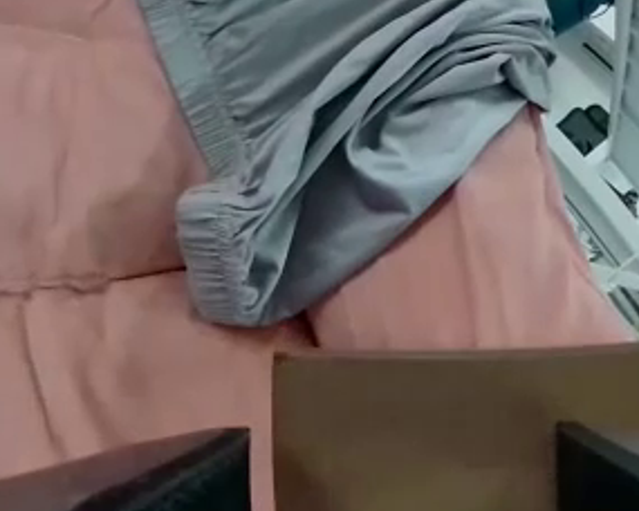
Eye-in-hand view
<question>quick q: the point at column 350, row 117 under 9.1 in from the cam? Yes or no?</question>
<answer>yes</answer>
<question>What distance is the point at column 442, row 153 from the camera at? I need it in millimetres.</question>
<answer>179 mm</answer>
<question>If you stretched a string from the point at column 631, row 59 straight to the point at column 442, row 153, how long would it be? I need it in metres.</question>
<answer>0.898 m</answer>
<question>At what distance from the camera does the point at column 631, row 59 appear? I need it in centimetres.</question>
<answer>54.8 cm</answer>
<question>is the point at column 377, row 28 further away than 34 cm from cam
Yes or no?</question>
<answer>no</answer>
